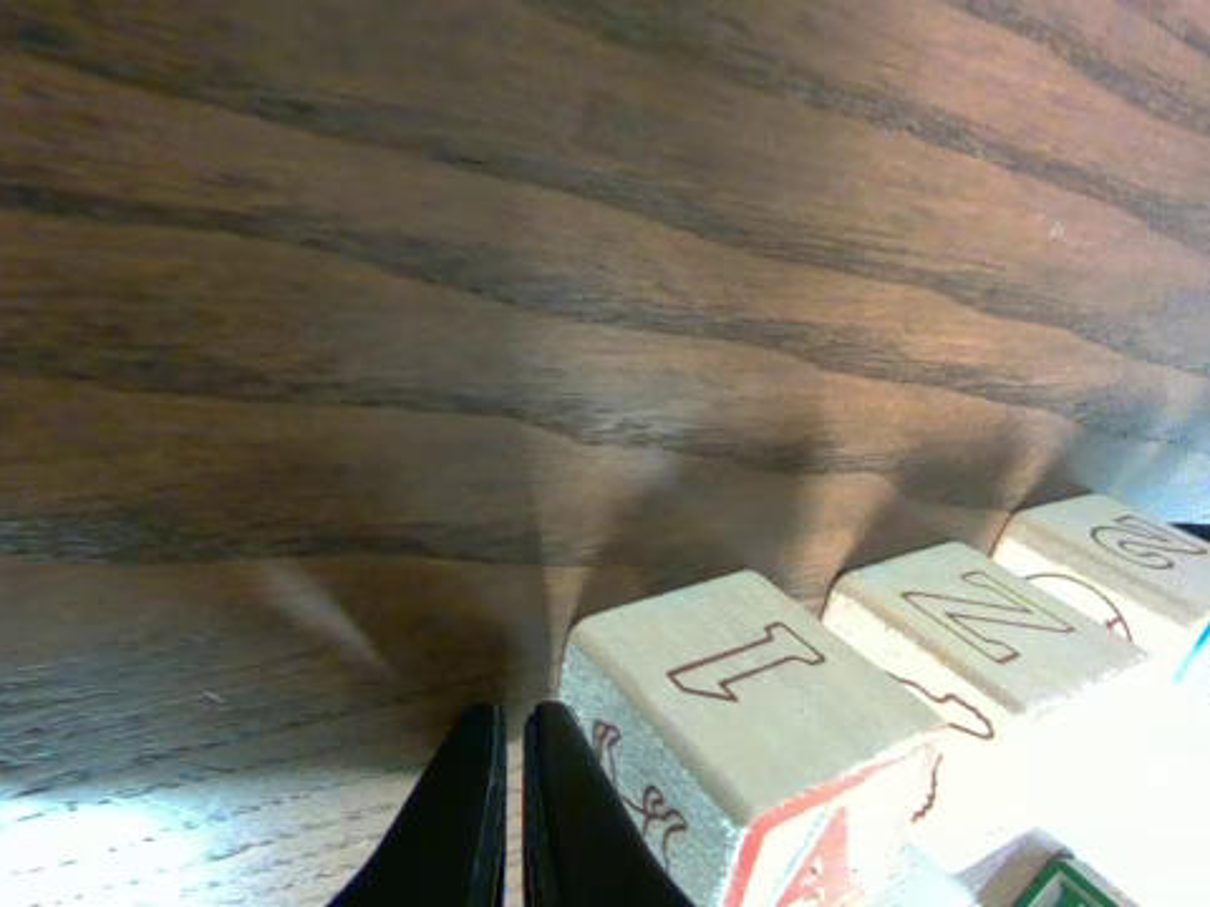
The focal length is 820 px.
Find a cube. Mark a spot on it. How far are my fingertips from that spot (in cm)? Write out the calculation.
Where the fingertips would meet: pixel (499, 744), depth ≈ 9.5 cm
Cube: pixel (762, 739), depth ≈ 7.8 cm
Ahead = object depth − fingertip depth = 7.8 − 9.5 = -1.7 cm
Right of the fingertips ≈ 2.5 cm
Down from the fingertips ≈ -0.7 cm
Total distance = √(ahead² + right² + down²) = √((-1.7)² + 2.5² + (-0.7)²) = 3.1 cm
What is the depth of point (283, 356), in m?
0.066
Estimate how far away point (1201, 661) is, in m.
0.120
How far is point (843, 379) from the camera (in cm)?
10.2
